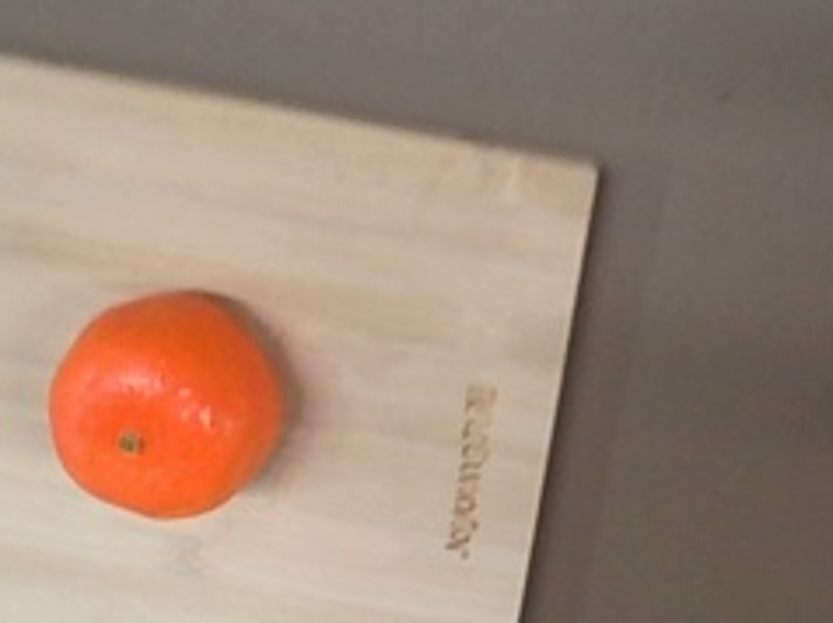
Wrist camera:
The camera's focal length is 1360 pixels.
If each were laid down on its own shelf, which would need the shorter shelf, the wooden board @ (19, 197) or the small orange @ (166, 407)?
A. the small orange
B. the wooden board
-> A.
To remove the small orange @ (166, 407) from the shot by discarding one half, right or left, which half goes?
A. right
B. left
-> B.
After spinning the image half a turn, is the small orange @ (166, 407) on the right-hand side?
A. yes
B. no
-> A.
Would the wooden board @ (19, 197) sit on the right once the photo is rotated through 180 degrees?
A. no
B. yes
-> B.
